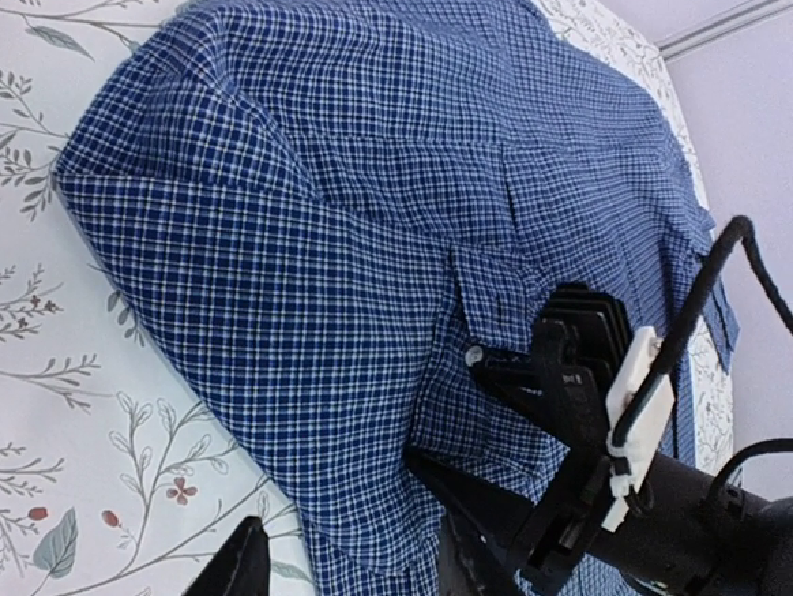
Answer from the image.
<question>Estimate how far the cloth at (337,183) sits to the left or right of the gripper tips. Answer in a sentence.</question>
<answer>With respect to the gripper tips, the lateral displacement of the cloth is 0.9 cm to the left.</answer>
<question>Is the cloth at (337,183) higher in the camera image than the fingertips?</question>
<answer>Yes.</answer>
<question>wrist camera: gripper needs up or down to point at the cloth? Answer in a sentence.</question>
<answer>In this camera frame, the fingers aim at the cloth once they move up.</answer>
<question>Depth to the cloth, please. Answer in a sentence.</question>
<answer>The cloth sits 22.3 cm from the camera.</answer>
